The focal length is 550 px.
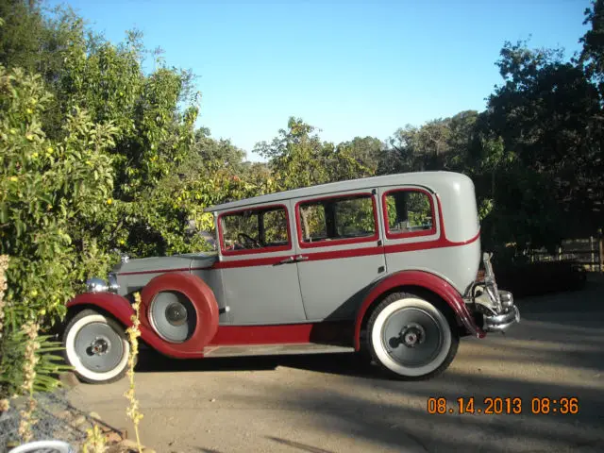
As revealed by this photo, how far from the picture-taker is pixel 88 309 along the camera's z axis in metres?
6.39

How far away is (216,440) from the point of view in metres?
4.38

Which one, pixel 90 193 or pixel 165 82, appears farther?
pixel 165 82

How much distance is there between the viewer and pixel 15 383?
168 inches

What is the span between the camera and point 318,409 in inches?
197

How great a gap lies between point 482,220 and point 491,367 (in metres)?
6.88

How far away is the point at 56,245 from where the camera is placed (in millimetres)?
4891

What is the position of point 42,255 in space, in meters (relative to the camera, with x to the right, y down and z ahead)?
(-2.29, 0.25, 4.82)

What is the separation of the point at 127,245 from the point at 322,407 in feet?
15.9

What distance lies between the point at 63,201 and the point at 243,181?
4.35 meters

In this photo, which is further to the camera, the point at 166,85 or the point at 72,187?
the point at 166,85

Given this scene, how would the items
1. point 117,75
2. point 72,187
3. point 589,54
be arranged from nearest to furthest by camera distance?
point 72,187, point 117,75, point 589,54

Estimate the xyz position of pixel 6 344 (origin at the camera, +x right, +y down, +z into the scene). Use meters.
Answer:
(-2.41, 0.96, 4.44)

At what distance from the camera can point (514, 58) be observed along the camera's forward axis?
1021 inches

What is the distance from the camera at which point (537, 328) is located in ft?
25.8

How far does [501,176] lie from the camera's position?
12977 millimetres

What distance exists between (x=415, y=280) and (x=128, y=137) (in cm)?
488

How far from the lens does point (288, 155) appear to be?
11133 mm

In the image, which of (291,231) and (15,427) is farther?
(291,231)

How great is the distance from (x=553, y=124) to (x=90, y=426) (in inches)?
903

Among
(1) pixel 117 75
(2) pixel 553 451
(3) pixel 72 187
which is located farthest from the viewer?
(1) pixel 117 75

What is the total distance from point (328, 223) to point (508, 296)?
2101 mm

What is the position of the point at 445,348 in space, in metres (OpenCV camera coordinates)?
(1.47, 1.25, 5.55)
